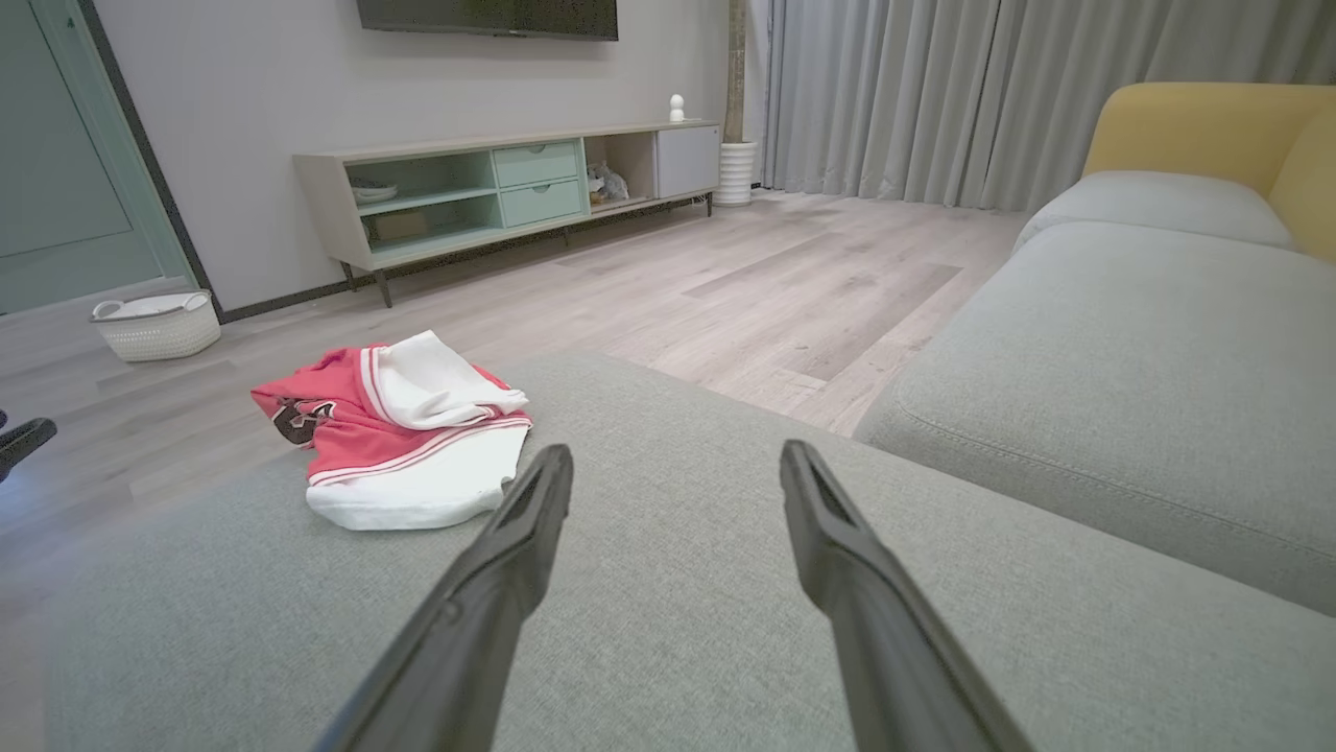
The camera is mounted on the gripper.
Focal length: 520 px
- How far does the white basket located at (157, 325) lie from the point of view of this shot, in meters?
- 1.510 m from the camera.
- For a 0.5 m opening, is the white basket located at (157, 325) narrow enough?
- yep
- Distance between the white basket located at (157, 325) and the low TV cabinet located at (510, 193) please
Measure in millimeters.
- Around 1243 mm, point to point.
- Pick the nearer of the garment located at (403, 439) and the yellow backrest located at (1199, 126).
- It looks like the garment is nearer.
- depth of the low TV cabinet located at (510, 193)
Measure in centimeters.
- It's roughly 206.4 cm from the lens.
